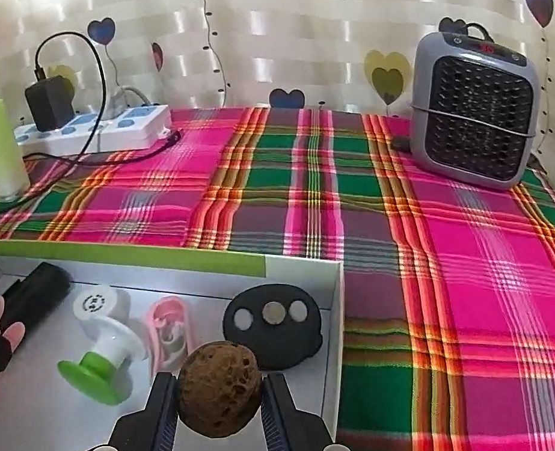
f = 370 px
* **farthest of the black disc at (273, 330) and the grey heater at (474, 113):** grey heater
* **farther of the spot at (27, 438) and the brown rough walnut at (219, 390):** spot at (27, 438)
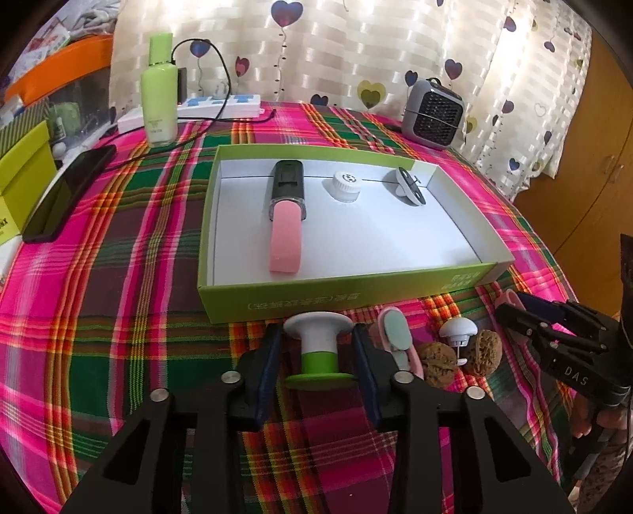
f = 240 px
* **farthest of the power strip at (222, 105) and the black oval disc at (410, 186):** power strip
* **farther of the green bottle at (159, 99) and the pink-and-grey clip at (396, 336):** green bottle
